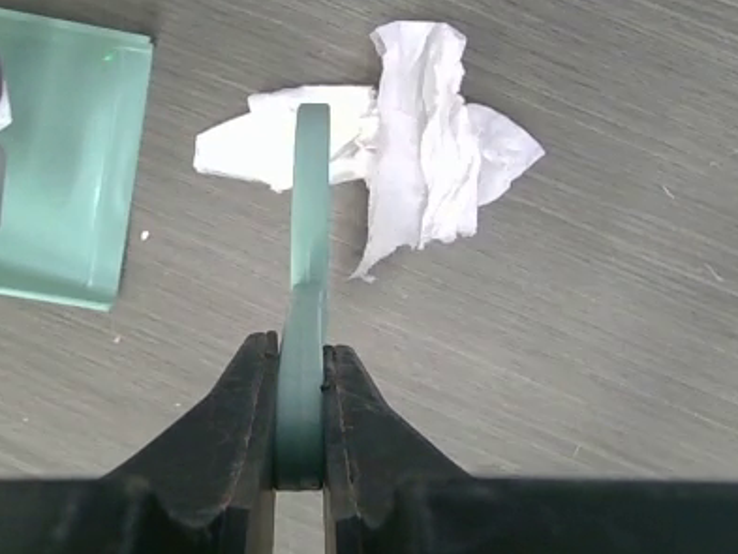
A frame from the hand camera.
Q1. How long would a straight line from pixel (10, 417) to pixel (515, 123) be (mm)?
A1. approximately 325 millimeters

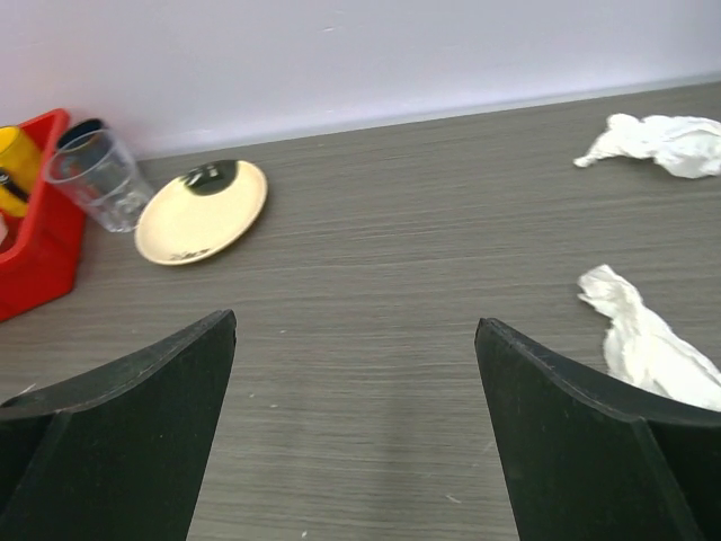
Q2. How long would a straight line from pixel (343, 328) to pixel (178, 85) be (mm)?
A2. approximately 394 millimeters

